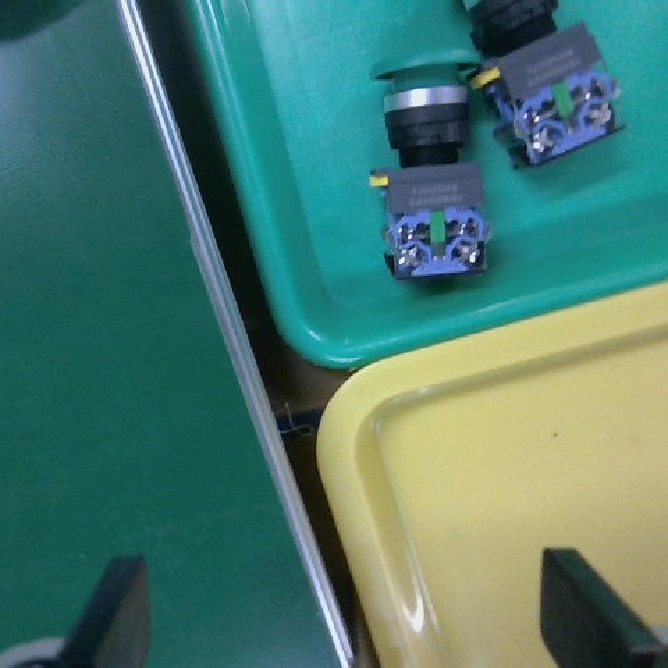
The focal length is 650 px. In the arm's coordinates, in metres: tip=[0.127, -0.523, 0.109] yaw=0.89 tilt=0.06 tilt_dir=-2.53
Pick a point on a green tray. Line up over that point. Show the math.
Green tray: at (631, 212)
Where the gripper would land: (337, 467)
Gap right in the image ≈ 0.114 m
Gap up in the image ≈ 0.093 m
Image right, in the arm's axes = (cos(yaw), sin(yaw)) = (cos(0.89), sin(0.89)) = (0.629, 0.777)
Image up, in the arm's axes = (-sin(yaw), cos(yaw)) = (-0.777, 0.629)
Move = gap right * image right + gap up * image up = 0.114 * (0.629, 0.777) + 0.093 * (-0.777, 0.629) = (-0.001, 0.147) m
New position = tip + move = (0.127, -0.523) + (-0.001, 0.147) = (0.126, -0.376) m
Length of the move = sqrt((-0.001)^2 + 0.147^2) = 0.147 m
Lined up already (within 0.02 m)? 0.147 >= 0.02, so no
